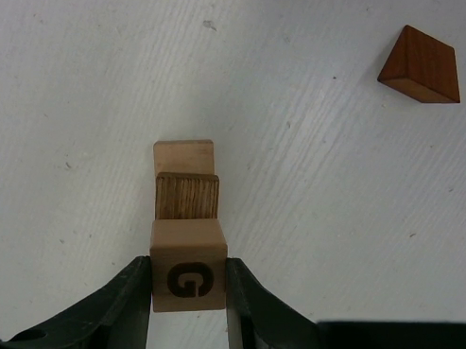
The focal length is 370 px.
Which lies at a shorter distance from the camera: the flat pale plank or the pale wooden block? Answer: pale wooden block
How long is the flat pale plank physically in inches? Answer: 1.1
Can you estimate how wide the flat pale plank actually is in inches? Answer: 0.6
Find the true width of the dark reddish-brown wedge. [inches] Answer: 1.4
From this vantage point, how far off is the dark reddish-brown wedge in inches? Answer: 6.8
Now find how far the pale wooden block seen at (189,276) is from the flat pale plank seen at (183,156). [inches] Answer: 2.4
